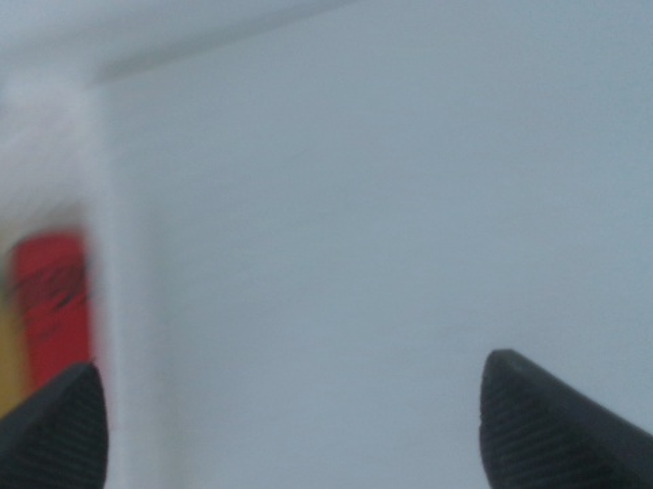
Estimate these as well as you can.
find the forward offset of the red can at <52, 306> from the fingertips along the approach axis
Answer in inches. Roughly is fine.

10 in.

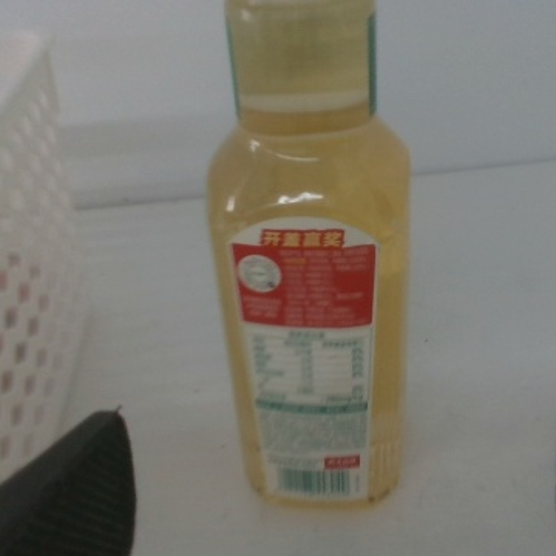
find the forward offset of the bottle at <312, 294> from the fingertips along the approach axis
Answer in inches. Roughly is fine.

3 in.

